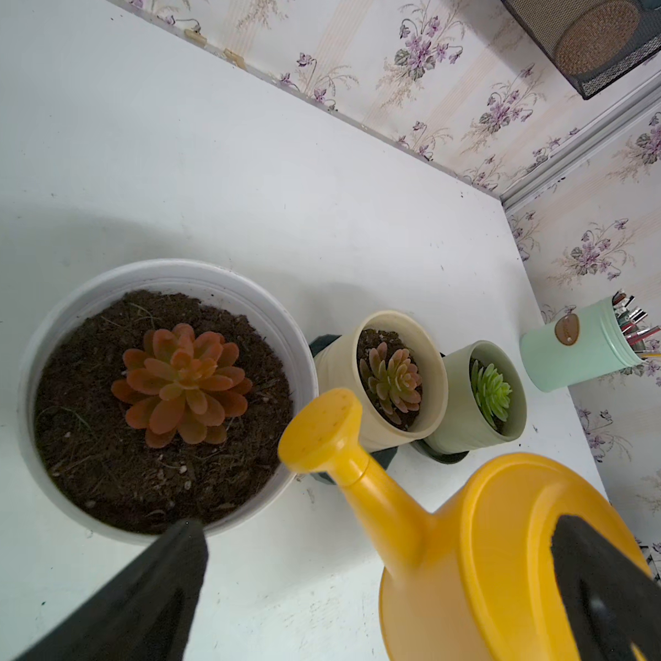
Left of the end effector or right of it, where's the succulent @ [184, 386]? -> Left.
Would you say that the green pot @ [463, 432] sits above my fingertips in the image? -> Yes.
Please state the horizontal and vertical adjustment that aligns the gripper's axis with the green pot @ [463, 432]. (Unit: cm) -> 8.2cm right and 16.9cm down.
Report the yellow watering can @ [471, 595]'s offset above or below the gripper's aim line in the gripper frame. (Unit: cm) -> 6.0cm down.
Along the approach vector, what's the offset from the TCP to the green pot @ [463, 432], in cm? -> 22.4cm.
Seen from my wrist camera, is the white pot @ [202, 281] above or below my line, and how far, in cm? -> 1.2cm up.
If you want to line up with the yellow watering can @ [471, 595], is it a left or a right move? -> Right.
